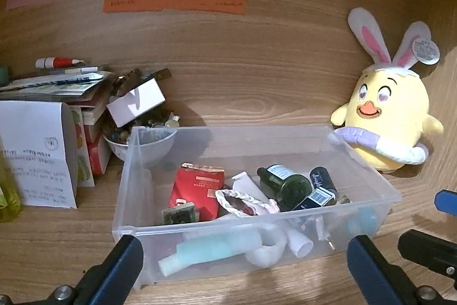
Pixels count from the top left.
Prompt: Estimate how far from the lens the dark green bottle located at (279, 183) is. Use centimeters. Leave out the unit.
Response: 27

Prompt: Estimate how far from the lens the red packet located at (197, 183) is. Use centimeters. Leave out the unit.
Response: 29

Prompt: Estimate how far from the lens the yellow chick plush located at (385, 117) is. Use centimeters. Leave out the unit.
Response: 34

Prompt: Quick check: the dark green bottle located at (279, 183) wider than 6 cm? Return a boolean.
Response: False

